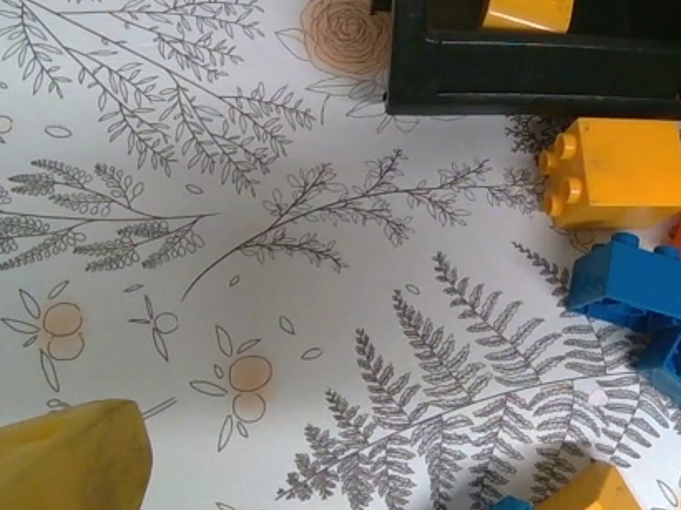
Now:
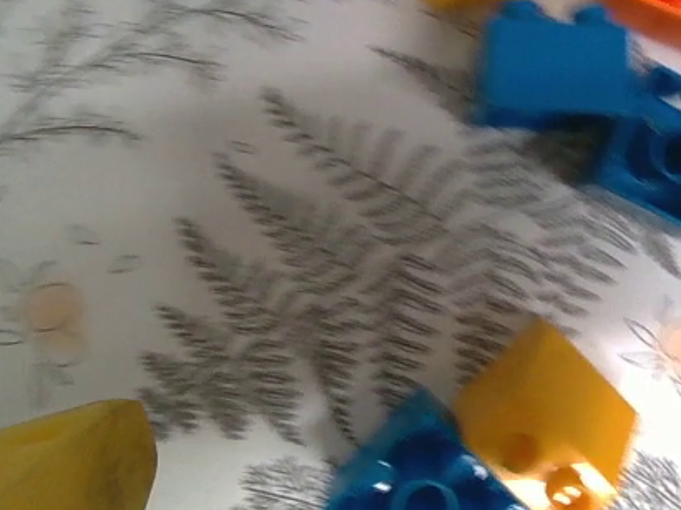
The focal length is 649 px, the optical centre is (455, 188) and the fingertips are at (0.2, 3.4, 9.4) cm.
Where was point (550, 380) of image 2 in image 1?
[613, 503]
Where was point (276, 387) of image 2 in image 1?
[398, 475]
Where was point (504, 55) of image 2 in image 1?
[615, 265]
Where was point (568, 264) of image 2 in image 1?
[622, 427]
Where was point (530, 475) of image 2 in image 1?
out of view
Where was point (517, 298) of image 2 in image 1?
[583, 444]
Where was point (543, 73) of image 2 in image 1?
[641, 283]
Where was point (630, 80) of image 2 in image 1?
out of view
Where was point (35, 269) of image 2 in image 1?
[245, 343]
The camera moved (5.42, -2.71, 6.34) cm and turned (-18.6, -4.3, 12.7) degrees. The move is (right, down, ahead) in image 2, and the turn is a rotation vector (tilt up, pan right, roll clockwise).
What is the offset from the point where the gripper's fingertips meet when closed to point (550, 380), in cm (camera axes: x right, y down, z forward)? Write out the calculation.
Match in image 1: (613, 503)
Lens distortion: small
Without the rotation = (613, 503) rotated by (18.6, 4.3, -12.7) degrees = (689, 233)
Parallax in y = 233 − 380 = -147 px
Pixels from centre = 233 − 188 = 45 px
Depth = (focal length × move down − pixels from centre × move ahead) / parallax = (649 × (-2.71) − 45 × 6.34) / (-147) = (-1758.79 − 285.3) / (-147) = -2044.09 / (-147) = 13.9 cm
Right of the camera = (x − centre x) × depth / focal length = (550 − 455) × 13.9 / 649 = 2.0 cm
Down from the camera = (y − centre y) × depth / focal length = (380 − 188) × 13.9 / 649 = 4.1 cm
Offset = (right, down, depth) − fingertips = (2.0, 4.1, 13.9) − (0.2, 3.4, 9.4) = (1.8, 0.7, 4.5) cm
Would the fingertips close on that exact spot? no
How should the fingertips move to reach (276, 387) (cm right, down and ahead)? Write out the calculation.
Match in image 1: (398, 475)
Lens distortion: small
Without the rotation = (398, 475) rotated by (18.6, 4.3, -12.7) degrees = (486, 249)
Parallax in x = 486 − 276 = 210 px
Pixels from centre = 486 − 455 = 31 px
Depth = (focal length × move right − pixels from centre × move ahead) / parallax = (649 × 5.42 − 31 × 6.34) / 210 = (3517.58 − 196.54) / 210 = 3321.04 / 210 = 15.8 cm
Right of the camera = (x − centre x) × depth / focal length = (276 − 455) × 15.8 / 649 = -4.4 cm
Down from the camera = (y − centre y) × depth / focal length = (387 − 188) × 15.8 / 649 = 4.8 cm
Offset = (right, down, depth) − fingertips = (-4.4, 4.8, 15.8) − (0.2, 3.4, 9.4) = (-4.6, 1.4, 6.4) cm
Would the fingertips close on that exact spot? no
